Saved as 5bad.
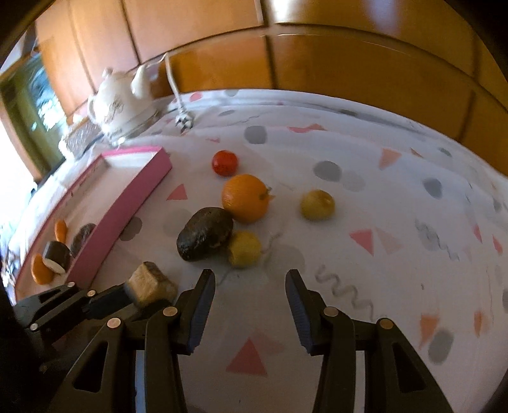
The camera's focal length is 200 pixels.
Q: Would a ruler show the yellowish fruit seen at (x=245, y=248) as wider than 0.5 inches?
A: yes
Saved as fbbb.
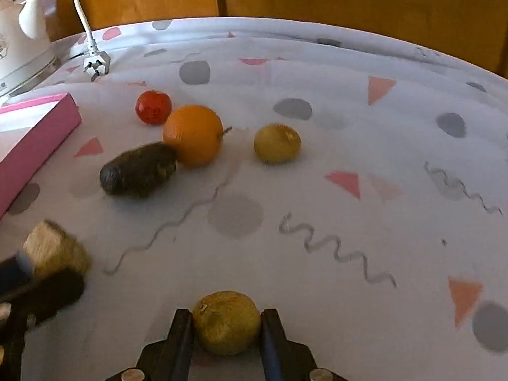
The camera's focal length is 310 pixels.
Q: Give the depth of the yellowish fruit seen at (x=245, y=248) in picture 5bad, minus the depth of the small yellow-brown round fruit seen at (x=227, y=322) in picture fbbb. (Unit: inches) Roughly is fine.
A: 1 inch
